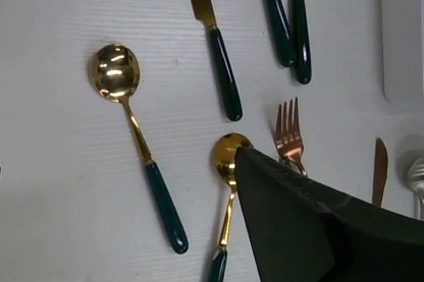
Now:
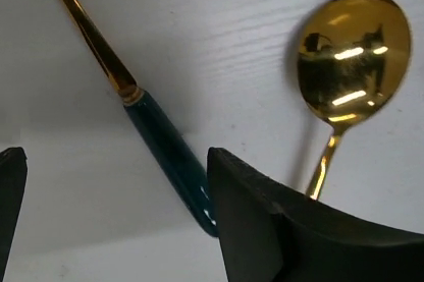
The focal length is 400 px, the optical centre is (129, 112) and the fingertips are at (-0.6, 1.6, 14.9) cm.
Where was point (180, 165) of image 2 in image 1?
[165, 203]
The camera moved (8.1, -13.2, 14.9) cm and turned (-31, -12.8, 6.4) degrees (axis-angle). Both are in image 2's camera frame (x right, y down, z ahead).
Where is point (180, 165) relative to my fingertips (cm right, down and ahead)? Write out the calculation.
In image 1: (165, 203)
Lens distortion: small
With the camera's turn undone = (165, 203) rotated by (31, 12.8, -6.4) degrees = (261, -32)
Disparity in y = -32 − 165 = -197 px
Pixels from centre = -32 − 112 = -144 px
Depth = (focal length × move down − pixels from centre × move ahead) / disparity = (400 × (-13.2) − (-144) × 14.9) / (-197) = (-5280 − (-2145.6)) / (-197) = -3134.4 / (-197) = 15.9 cm
Right of the camera = (x − centre x) × depth / focal length = (180 − 129) × 15.9 / 400 = 2.0 cm
Down from the camera = (y − centre y) × depth / focal length = (165 − 112) × 15.9 / 400 = 2.1 cm
From the fingertips = (right, down, depth) − fingertips = (2.0, 2.1, 15.9) − (-0.6, 1.6, 14.9) = (2.6, 0.5, 1.0) cm
Between the fingers? maybe
